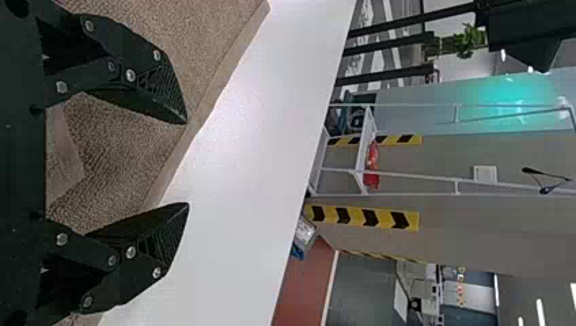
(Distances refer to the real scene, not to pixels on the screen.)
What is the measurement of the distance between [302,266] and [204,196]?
2.14m

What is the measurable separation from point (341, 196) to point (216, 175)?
1848 millimetres

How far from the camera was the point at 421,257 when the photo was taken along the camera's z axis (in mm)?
2248

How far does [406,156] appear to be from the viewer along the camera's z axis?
207.9cm

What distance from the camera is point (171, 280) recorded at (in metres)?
0.23

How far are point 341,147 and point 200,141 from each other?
7.071 ft

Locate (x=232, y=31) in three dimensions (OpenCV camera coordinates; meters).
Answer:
(-0.054, -0.118, 0.268)

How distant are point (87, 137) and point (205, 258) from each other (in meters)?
0.14

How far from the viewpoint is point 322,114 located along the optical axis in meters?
0.47

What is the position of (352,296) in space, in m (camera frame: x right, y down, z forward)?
(0.682, 1.534, 3.335)

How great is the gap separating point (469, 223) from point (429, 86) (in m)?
1.26

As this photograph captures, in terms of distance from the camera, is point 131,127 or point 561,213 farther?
point 561,213

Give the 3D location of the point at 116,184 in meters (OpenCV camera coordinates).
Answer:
(-0.112, 0.014, 0.186)

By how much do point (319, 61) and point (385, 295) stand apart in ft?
16.96

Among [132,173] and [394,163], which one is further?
[394,163]

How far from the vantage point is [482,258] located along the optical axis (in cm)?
197.2

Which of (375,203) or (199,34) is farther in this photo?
(375,203)

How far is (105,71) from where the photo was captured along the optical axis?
0.13 m

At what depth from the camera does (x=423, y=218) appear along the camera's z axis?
1.80 metres

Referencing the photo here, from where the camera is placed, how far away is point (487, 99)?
7.063ft

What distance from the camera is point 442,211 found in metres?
1.76

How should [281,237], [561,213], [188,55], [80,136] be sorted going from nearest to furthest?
[80,136], [188,55], [281,237], [561,213]

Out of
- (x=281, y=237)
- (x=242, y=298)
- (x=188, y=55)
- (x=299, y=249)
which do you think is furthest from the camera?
(x=299, y=249)
